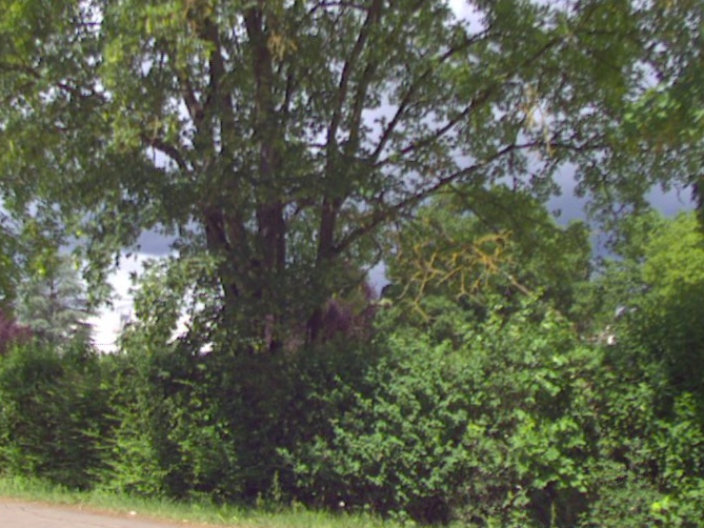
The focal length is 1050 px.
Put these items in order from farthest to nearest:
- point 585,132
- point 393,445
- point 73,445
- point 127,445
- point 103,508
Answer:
point 585,132
point 73,445
point 127,445
point 103,508
point 393,445

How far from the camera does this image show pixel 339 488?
38.1 feet

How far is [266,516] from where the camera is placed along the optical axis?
10.9m

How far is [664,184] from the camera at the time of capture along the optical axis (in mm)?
13660

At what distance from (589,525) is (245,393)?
4346 mm

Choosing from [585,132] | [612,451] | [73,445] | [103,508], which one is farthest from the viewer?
[585,132]

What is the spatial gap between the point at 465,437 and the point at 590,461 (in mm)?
1252

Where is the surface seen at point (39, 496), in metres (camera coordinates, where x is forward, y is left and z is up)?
(12.85, 3.98, -2.88)

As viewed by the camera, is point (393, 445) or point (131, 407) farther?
point (131, 407)

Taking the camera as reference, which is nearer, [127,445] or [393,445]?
[393,445]

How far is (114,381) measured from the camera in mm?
13412

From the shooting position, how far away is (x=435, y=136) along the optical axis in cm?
1349

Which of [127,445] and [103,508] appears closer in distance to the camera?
[103,508]

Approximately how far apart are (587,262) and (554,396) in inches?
171

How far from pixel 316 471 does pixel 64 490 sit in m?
4.24

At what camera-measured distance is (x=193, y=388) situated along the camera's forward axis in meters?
12.7

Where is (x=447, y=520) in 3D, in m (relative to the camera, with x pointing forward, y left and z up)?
(11.86, -1.05, -2.80)

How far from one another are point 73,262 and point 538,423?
5265 mm

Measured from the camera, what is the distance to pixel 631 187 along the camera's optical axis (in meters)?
13.6

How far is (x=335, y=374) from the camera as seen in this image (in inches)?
455

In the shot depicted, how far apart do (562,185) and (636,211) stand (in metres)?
1.38

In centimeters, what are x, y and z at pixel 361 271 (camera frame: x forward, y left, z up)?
(1128, -8, -9)

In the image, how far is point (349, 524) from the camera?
1033 cm
